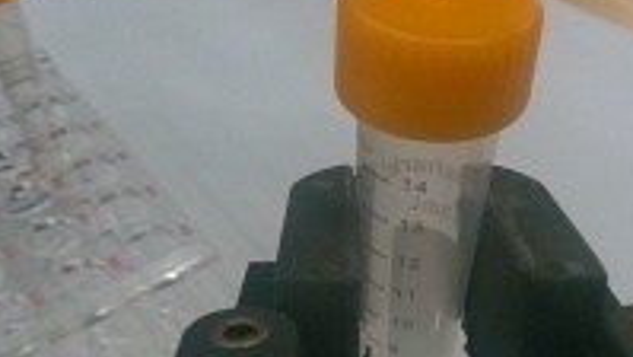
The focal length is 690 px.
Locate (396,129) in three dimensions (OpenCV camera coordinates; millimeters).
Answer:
(8, -5, 66)

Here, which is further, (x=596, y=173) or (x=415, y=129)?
(x=596, y=173)

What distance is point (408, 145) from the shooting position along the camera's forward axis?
6.7 centimetres

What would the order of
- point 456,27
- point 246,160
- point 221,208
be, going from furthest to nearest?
1. point 246,160
2. point 221,208
3. point 456,27

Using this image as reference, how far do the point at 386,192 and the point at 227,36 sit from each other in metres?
0.411

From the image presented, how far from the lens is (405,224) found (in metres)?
0.074

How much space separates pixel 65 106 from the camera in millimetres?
284

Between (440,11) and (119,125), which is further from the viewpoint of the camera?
(119,125)

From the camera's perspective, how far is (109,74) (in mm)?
435

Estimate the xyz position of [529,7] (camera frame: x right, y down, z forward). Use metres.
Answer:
(0.020, -0.015, 0.063)

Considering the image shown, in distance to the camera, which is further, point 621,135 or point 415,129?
point 621,135

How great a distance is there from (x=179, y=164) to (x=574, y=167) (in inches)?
8.04

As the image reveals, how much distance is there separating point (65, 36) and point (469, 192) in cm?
44.9

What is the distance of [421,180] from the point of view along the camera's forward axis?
0.070 metres

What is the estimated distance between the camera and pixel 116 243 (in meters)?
0.222

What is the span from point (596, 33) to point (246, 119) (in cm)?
24.3

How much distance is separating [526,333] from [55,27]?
47.2 centimetres

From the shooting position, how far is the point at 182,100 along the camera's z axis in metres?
0.412

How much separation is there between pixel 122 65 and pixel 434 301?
394 millimetres

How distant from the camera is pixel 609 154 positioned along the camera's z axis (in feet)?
1.177

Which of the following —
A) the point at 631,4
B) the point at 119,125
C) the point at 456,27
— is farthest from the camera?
the point at 631,4

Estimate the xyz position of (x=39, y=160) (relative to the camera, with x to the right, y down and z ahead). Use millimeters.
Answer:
(-100, -6, 259)

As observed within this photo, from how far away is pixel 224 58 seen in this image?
0.446 meters
